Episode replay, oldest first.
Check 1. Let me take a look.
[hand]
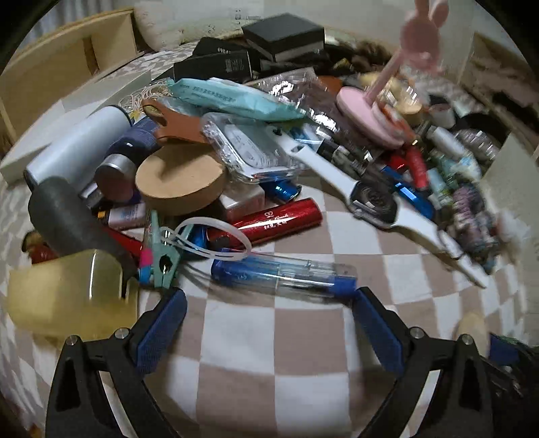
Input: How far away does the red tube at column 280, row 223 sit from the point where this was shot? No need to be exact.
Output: Roughly 0.14 meters.
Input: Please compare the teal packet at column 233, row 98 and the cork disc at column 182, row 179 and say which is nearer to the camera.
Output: The cork disc, it seems.
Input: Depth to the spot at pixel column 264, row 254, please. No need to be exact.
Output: Looks like 0.13 meters.
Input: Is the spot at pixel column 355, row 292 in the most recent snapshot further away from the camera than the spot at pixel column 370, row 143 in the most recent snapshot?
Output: No
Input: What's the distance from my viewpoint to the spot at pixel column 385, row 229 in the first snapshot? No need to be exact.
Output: It's roughly 0.14 meters from the lens.
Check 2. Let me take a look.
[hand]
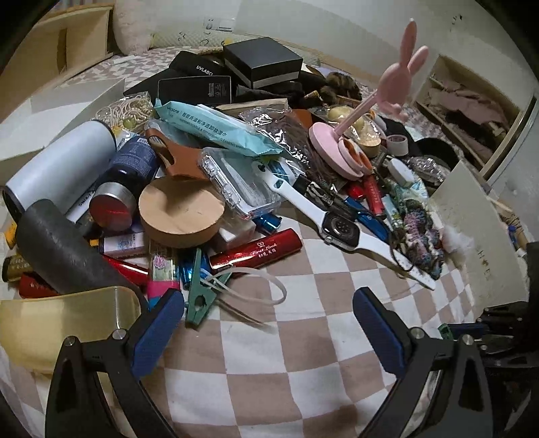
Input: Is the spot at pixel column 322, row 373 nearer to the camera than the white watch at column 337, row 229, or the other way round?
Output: It's the spot at pixel column 322, row 373.
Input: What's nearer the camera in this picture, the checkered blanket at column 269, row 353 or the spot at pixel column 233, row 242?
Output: Looks like the checkered blanket at column 269, row 353.
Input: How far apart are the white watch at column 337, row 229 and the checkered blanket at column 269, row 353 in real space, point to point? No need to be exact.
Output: Roughly 0.13 meters.
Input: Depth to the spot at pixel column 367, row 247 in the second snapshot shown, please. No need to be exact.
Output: Maybe 0.20 meters.
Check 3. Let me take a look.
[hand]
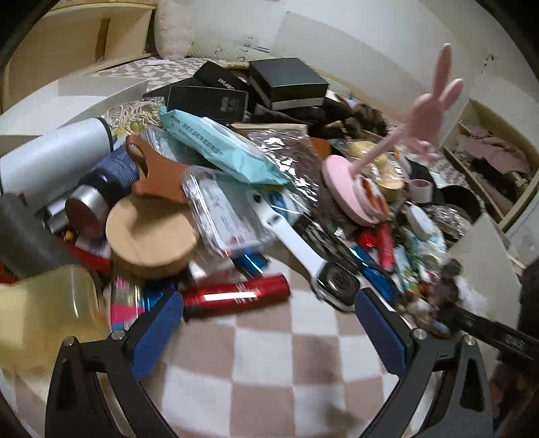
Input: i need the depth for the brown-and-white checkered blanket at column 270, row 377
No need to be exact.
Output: It's 0.11 meters away.
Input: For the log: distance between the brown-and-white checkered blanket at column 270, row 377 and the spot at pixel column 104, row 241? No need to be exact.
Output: They're about 0.15 meters apart.
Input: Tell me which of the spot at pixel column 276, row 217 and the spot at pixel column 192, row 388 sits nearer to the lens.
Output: Going with the spot at pixel column 192, row 388.
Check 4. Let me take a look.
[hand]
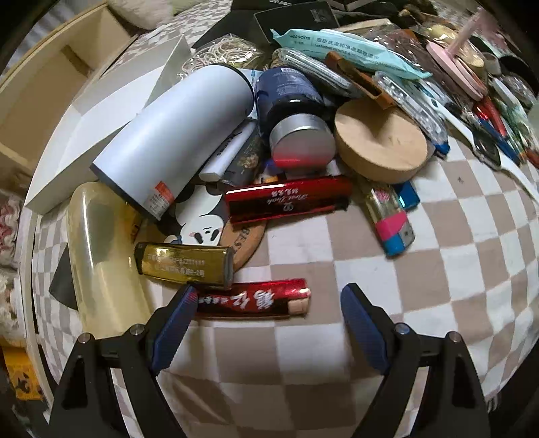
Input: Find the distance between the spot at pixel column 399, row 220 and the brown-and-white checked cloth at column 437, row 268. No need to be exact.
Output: Roughly 0.04 meters.
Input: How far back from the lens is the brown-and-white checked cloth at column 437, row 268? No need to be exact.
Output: Close to 0.10 meters.
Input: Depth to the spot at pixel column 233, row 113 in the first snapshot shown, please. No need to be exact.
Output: Around 0.16 meters.
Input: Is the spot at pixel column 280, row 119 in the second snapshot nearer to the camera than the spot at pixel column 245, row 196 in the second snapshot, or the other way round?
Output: The nearer one is the spot at pixel column 245, row 196 in the second snapshot.
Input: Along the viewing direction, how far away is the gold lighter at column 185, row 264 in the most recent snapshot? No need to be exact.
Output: Close to 0.12 meters.
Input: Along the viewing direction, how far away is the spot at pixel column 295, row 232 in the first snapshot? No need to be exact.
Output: The spot at pixel column 295, row 232 in the first snapshot sits about 0.14 meters away.
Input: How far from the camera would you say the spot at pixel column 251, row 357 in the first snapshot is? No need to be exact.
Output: Around 0.09 meters.
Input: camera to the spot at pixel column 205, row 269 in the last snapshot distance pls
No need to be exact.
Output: Depth: 0.11 meters.
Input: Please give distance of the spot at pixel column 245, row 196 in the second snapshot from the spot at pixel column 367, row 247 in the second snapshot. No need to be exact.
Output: About 0.13 meters apart.
